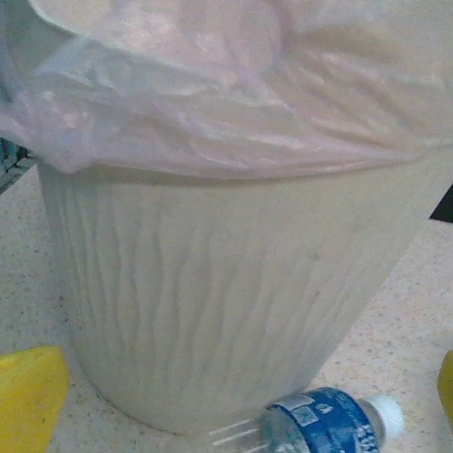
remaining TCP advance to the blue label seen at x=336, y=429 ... 75 mm
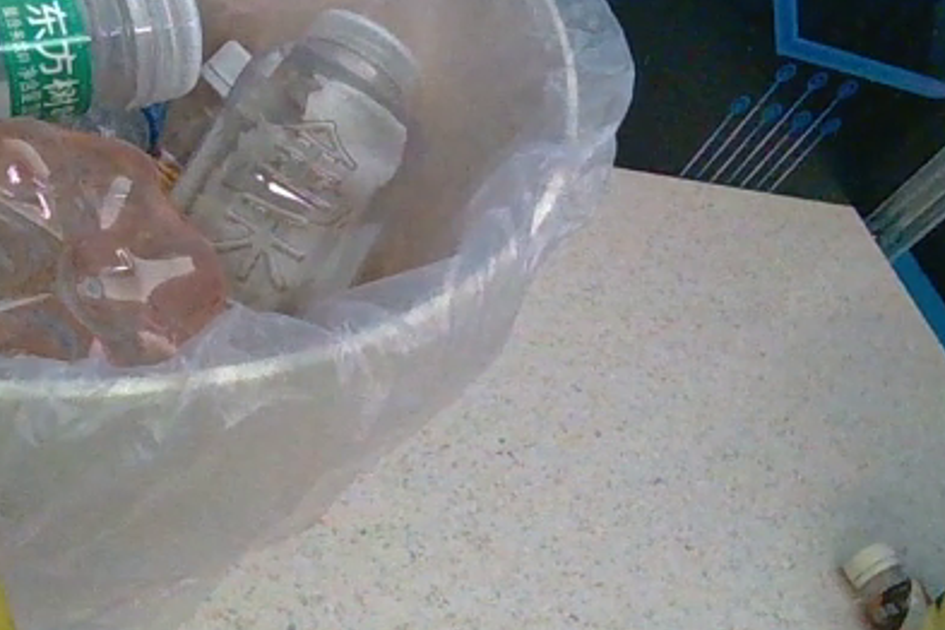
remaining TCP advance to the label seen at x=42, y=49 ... 139 mm
